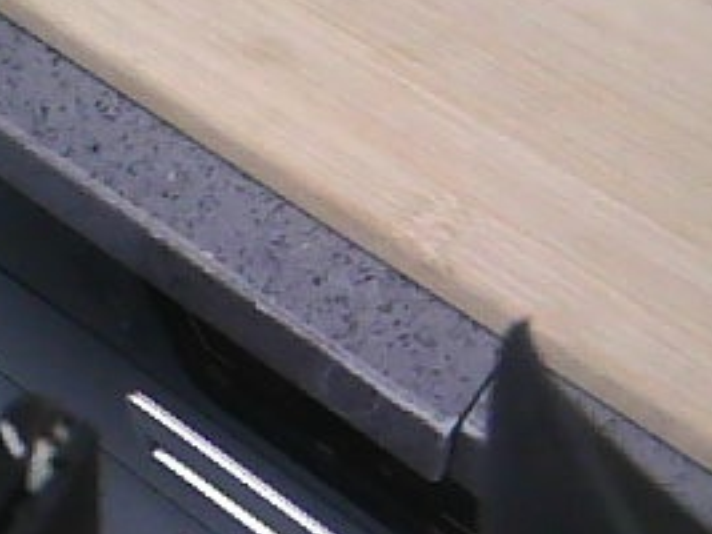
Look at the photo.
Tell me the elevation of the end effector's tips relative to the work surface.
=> The drop is 188 mm.
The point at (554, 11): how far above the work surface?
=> Its height is 17 mm.
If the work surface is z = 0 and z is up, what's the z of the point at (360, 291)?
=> Its height is 0 mm.
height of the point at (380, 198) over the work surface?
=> It's 16 mm up.
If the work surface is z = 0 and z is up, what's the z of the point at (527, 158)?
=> It's 16 mm up.
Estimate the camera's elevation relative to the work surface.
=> It's 303 mm up.
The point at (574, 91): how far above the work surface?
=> Its height is 17 mm.
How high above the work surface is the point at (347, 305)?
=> It's 0 mm up.
